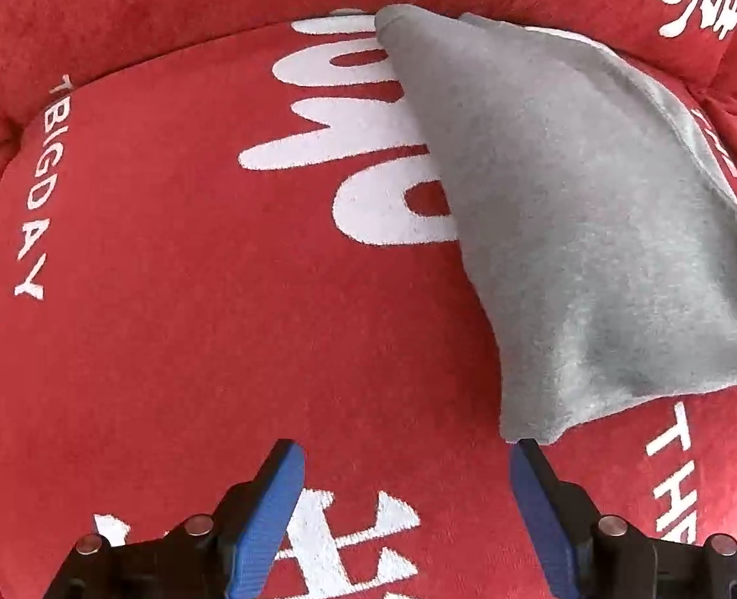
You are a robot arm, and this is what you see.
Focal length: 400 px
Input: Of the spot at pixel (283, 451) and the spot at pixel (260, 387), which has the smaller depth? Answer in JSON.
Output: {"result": "spot at pixel (283, 451)"}
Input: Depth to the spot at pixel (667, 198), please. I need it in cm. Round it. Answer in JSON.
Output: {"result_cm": 17}
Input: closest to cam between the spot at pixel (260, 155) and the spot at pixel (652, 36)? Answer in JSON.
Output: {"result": "spot at pixel (260, 155)"}
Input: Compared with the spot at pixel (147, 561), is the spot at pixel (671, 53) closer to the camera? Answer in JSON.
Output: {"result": false}
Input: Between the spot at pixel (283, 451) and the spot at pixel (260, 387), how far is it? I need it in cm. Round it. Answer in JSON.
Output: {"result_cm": 8}
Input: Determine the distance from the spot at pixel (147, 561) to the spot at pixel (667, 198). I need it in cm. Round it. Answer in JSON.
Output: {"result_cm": 26}
